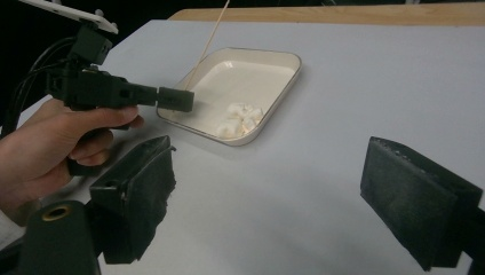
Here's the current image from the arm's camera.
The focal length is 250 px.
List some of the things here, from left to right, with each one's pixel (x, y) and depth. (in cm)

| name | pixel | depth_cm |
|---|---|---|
| white cotton ball | [229, 127] | 25.6 |
| white cotton ball | [235, 109] | 27.2 |
| white cotton ball | [248, 124] | 24.8 |
| white cotton ball | [256, 115] | 25.2 |
| white tray | [260, 78] | 32.2 |

